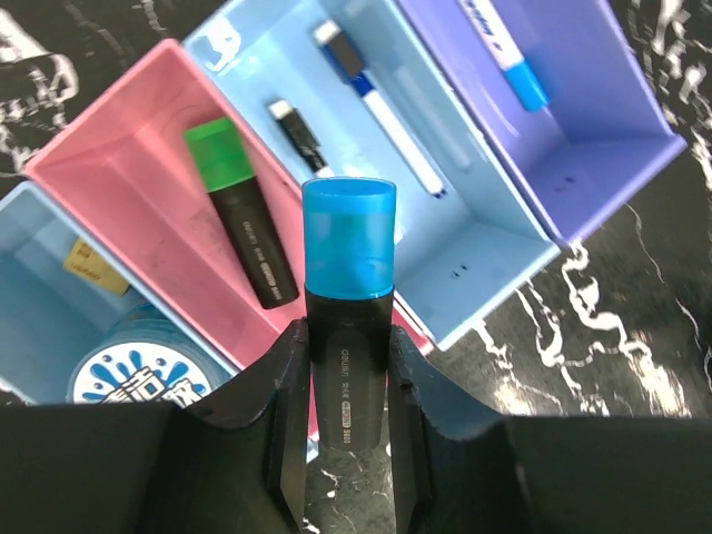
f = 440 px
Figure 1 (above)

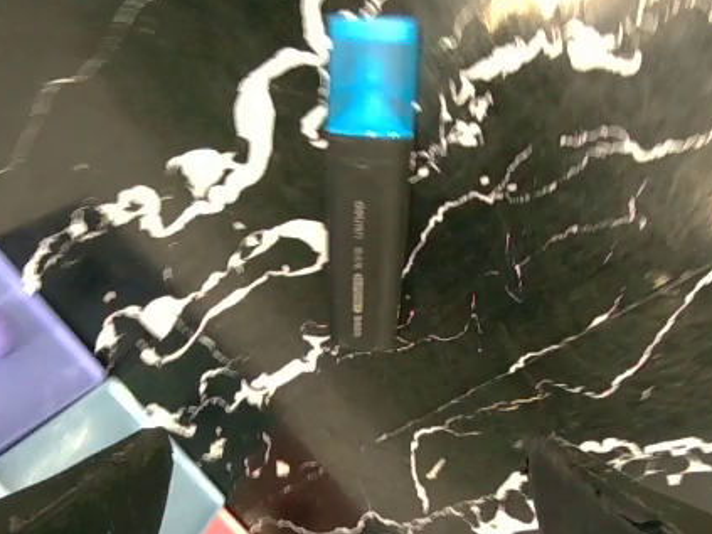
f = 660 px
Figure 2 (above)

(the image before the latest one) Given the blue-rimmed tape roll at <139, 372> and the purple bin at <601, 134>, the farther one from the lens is the purple bin.
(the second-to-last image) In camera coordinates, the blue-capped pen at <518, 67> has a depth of 24 centimetres.
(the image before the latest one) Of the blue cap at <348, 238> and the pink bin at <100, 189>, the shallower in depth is the blue cap.
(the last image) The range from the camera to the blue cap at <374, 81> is 19 centimetres.
